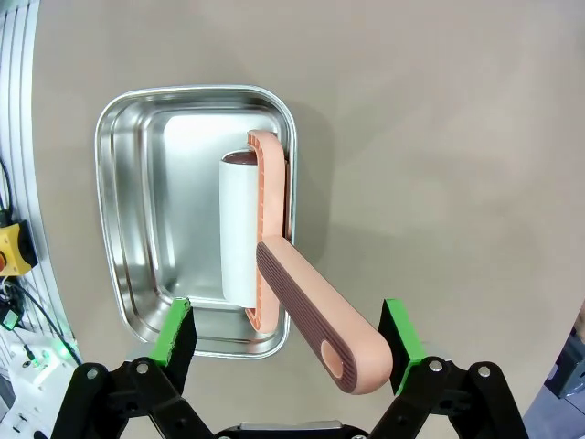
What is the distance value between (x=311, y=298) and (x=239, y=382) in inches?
9.22

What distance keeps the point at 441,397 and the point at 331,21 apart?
0.765 ft

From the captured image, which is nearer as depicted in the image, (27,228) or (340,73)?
(340,73)

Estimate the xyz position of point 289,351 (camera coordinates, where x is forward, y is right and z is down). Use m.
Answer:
(0.296, -0.004, 0.119)

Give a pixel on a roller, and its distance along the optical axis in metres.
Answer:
[275, 265], 0.166 metres

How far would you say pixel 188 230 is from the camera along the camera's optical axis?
0.257 meters

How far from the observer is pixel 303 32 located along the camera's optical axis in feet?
0.685

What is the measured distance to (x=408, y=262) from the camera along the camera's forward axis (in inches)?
10.41

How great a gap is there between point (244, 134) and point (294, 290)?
13.4cm

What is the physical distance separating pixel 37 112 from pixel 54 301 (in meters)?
0.382

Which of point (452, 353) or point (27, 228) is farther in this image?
point (27, 228)

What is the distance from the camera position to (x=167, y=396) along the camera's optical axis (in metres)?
0.080

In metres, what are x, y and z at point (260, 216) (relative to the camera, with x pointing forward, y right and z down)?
(0.195, -0.019, -0.005)

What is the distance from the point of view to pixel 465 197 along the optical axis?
0.245 meters

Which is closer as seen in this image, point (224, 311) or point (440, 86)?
point (440, 86)

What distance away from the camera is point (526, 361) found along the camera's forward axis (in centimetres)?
30.7

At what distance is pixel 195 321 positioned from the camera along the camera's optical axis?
25.8 cm

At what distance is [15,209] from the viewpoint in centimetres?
40.7
